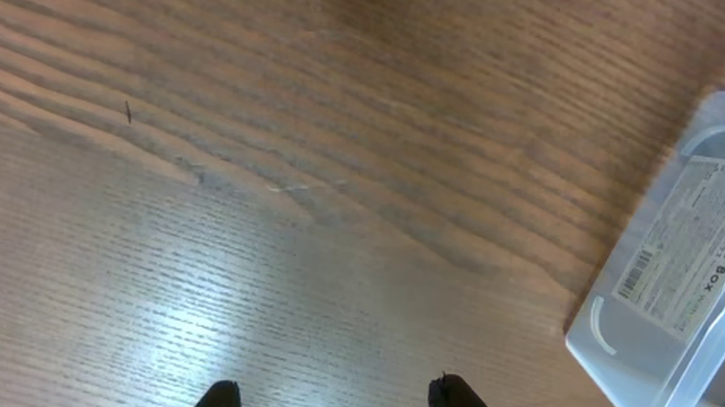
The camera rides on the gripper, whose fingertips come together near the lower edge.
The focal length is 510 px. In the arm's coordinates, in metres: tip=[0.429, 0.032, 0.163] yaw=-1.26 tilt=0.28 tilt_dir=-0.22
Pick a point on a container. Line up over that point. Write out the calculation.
Container: pixel (670, 366)
Going straight down, the gripper lands at: (311, 214)
Gap right in the image ≈ 0.142 m
Gap up in the image ≈ -0.048 m
Image right, in the arm's axes = (cos(yaw), sin(yaw)) = (cos(-1.26), sin(-1.26)) = (0.306, -0.952)
Image up, in the arm's axes = (-sin(yaw), cos(yaw)) = (0.952, 0.306)
Move = gap right × image right + gap up × image up = 0.142 × (0.306, -0.952) + (-0.048) × (0.952, 0.306) = (-0.002, -0.150) m
Target = tip + move = (0.429, 0.032) + (-0.002, -0.150) = (0.427, -0.118) m
Distance to move = √((-0.002)² + (-0.150)²) = 0.150 m
Already lined up (within 0.02 m)? 0.150 ≥ 0.02, so no
